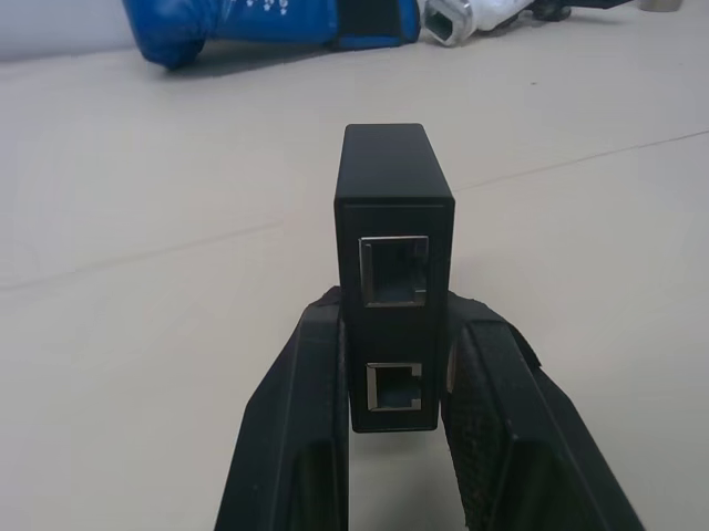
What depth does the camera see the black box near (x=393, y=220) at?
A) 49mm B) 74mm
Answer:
B) 74mm
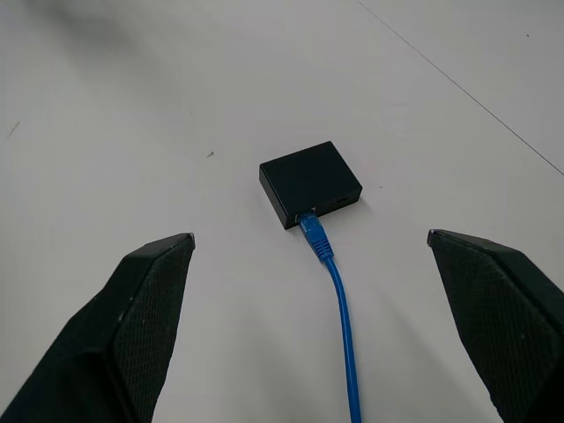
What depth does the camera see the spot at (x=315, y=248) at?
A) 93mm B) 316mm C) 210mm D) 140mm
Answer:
C) 210mm
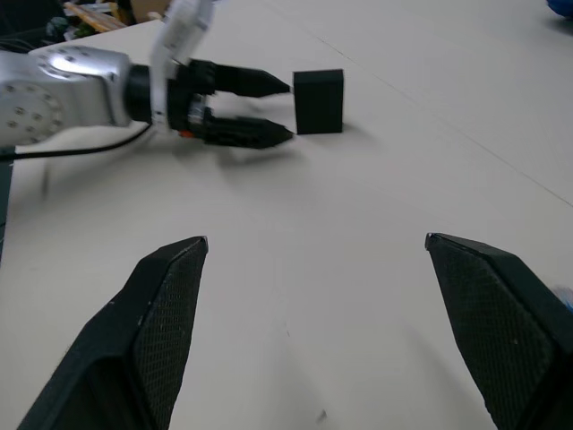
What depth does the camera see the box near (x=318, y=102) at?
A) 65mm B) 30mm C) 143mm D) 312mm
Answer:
D) 312mm
